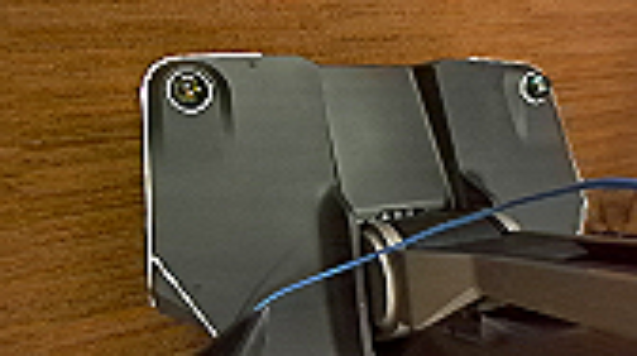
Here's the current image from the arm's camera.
distance camera the brown wood-grain floor at (77, 191)
Answer in m.

About 0.623 meters.

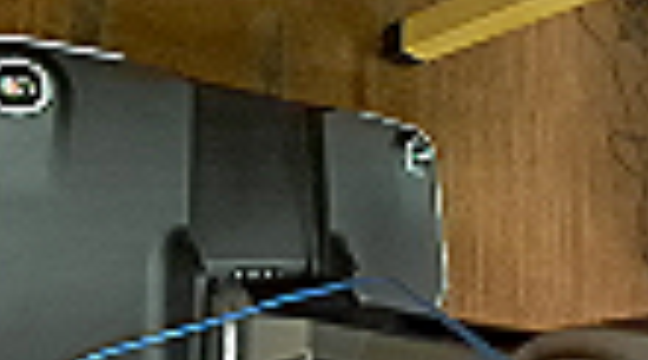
distance camera the spot at (356, 351)
Answer in m.

About 0.410 meters.

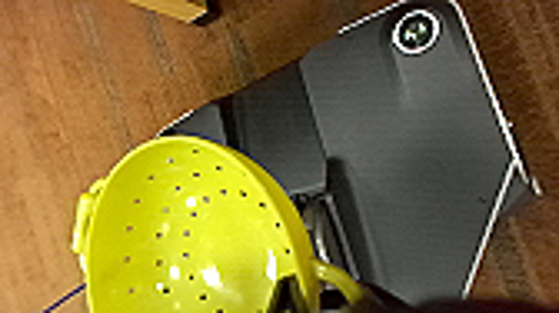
distance camera the empty yellow-green bowl at (187, 228)
Answer in m.

About 0.172 meters.

